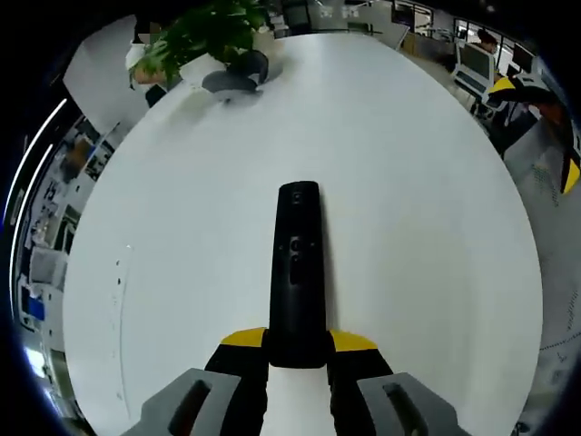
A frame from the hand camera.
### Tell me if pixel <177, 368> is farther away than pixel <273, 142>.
no

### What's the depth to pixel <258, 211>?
About 186 mm.

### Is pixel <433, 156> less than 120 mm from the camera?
no

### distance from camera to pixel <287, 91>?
I'd say 291 mm.

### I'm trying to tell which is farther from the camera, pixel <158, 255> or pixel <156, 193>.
Pixel <156, 193> is the farther one.

